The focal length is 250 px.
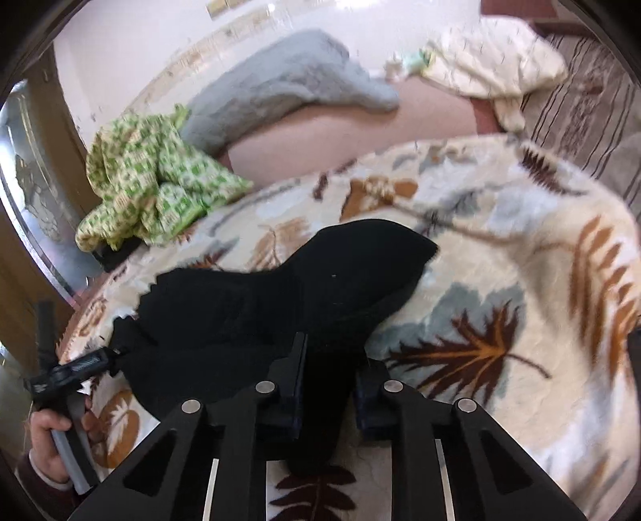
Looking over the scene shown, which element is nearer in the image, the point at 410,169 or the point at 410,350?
the point at 410,350

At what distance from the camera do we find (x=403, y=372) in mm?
160

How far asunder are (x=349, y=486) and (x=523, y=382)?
0.132m

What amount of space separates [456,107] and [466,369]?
1.795 feet

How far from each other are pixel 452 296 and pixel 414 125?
44.0cm

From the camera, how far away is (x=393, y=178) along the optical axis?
373 mm

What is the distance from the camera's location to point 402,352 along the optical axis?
0.559 feet

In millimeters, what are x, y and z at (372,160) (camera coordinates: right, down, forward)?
(93, -238, 461)

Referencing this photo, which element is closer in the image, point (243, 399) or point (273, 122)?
point (243, 399)

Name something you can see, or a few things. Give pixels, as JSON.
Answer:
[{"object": "pants", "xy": [320, 289]}, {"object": "striped cover", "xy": [580, 100]}]

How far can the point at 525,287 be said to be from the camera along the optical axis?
0.161 m

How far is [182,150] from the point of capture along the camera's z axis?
0.515 m

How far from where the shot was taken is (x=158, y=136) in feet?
1.598

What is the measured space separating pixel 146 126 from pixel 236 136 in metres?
0.279

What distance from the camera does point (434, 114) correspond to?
0.420m

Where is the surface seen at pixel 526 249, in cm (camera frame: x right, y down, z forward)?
(17.5, -2.4, 16.3)

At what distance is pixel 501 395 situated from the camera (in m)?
0.117

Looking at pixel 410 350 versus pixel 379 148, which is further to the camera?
pixel 379 148
